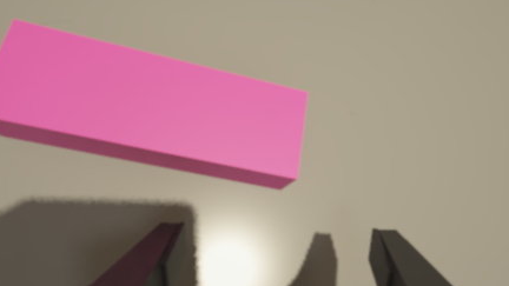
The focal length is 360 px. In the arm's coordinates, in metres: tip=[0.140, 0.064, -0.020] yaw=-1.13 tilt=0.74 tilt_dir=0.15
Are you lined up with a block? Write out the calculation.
Block: pixel (141, 107)
Spot straight below the gripper: (259, 243)
Gap right in the image: about -0.050 m
Gap up in the image: about 0.044 m
Image right, in the arm's axes = (cos(yaw), sin(yaw)) = (cos(-1.13), sin(-1.13)) = (0.427, -0.904)
Image up, in the arm's axes = (-sin(yaw), cos(yaw)) = (0.904, 0.427)
Move = gap right * image right + gap up * image up = -0.050 * (0.427, -0.904) + 0.044 * (0.904, 0.427) = (0.018, 0.064) m
New position = tip + move = (0.140, 0.064) + (0.018, 0.064) = (0.158, 0.128) m
Distance to move = sqrt(0.018^2 + 0.064^2) = 0.066 m
Lined up (within 0.02 m)? 0.066 >= 0.02, so no
